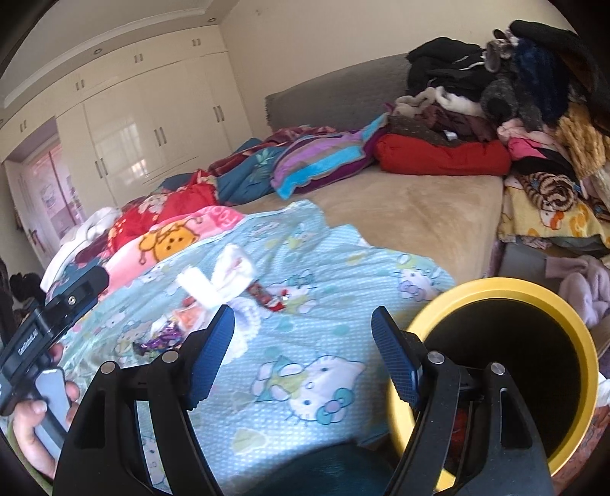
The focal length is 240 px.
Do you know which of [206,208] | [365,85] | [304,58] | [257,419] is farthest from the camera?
[304,58]

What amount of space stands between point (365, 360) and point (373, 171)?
2.561 feet

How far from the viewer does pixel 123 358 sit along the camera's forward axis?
31.1 centimetres

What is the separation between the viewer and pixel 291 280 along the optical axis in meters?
0.401

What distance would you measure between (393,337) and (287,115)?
2.236 meters

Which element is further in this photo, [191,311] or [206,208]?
[206,208]

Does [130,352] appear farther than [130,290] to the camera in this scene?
No

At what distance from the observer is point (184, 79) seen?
79.56 inches

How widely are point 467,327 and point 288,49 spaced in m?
2.538

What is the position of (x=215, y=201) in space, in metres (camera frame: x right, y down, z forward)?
(-0.326, -0.182, 0.813)

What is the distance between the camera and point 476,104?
0.543 meters

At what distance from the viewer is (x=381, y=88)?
1178 millimetres

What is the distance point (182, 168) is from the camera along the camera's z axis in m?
2.420

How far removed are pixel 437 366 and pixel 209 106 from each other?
319.7 centimetres

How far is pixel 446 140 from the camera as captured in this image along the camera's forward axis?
65.9cm

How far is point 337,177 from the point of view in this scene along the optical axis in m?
0.819

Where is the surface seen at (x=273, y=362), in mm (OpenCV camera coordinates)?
(-36, 134, 258)
